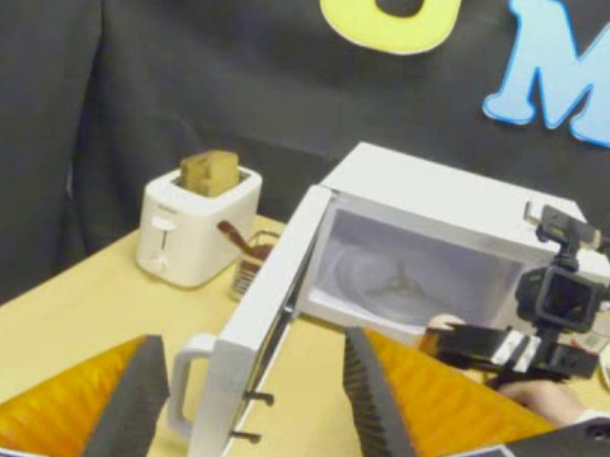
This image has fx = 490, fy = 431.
farther from camera (the toaster @ (195, 226) vs the point at (557, 294)): The toaster @ (195, 226)
closer to camera (the point at (166, 148) vs the point at (345, 397)): The point at (345, 397)
est. distance the point at (349, 166) to the toaster @ (195, 226): 0.269 meters
front-most of the point at (340, 79), the point at (349, 166): The point at (349, 166)
